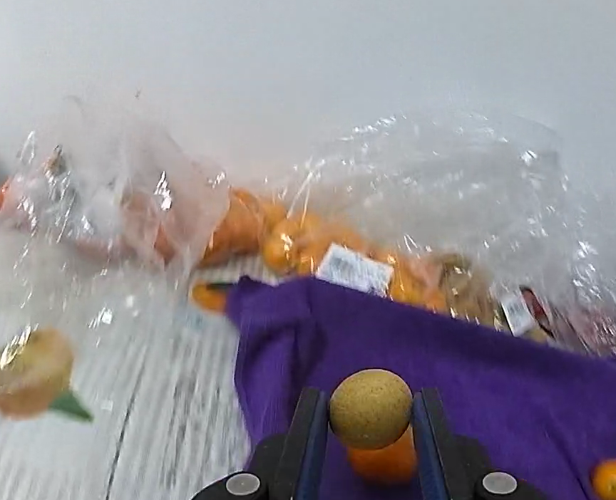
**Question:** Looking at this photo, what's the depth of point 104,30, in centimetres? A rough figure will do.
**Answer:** 37 centimetres

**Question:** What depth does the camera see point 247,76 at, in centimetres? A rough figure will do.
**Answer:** 40 centimetres

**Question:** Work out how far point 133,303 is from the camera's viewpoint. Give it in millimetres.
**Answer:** 285 millimetres

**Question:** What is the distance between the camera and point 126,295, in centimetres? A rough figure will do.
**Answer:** 28 centimetres

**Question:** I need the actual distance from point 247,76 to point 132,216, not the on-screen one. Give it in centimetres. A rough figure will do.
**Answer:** 19 centimetres

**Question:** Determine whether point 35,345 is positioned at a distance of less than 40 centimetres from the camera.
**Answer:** yes

